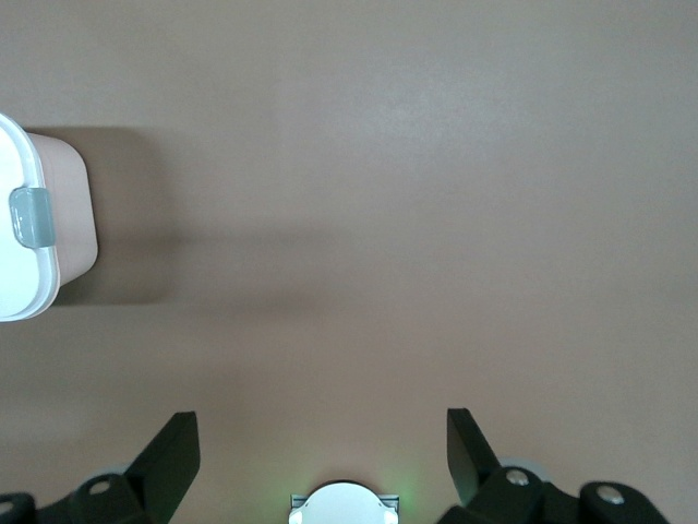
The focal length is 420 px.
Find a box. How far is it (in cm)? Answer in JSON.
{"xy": [34, 229], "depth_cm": 45.7}
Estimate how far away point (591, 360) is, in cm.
66.9
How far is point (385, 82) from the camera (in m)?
0.571
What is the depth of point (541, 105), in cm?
58.0
